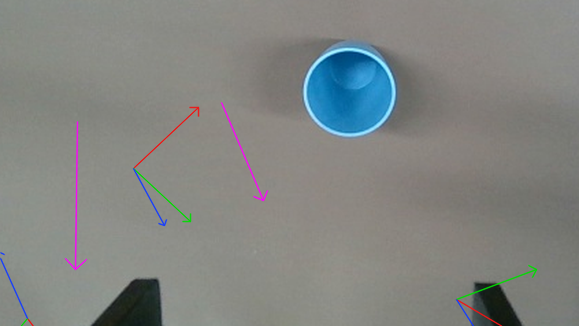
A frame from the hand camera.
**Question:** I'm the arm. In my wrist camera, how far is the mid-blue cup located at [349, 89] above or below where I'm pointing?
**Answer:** Up by 2.7 centimeters

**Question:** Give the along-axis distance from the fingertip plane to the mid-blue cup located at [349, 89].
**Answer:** 39.5 centimeters

